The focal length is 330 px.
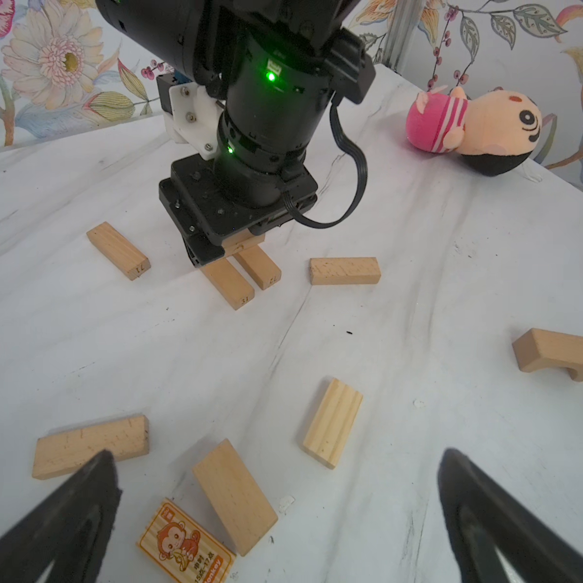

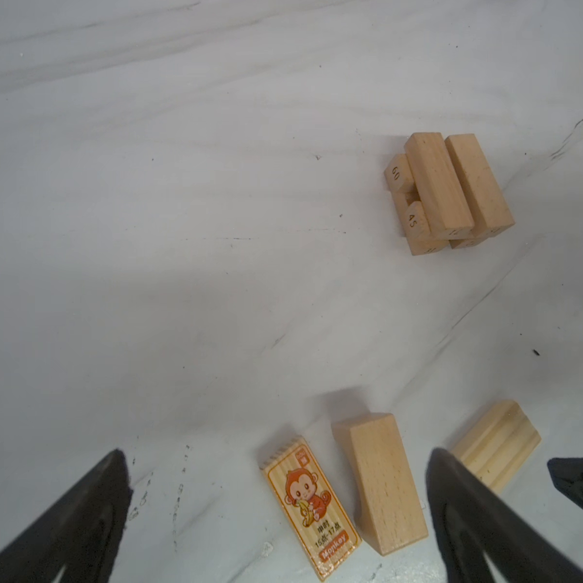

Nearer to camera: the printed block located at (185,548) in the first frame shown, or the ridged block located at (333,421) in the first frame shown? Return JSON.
{"result": "printed block"}
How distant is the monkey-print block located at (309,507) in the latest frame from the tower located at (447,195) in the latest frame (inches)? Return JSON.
{"result_in": 8.1}
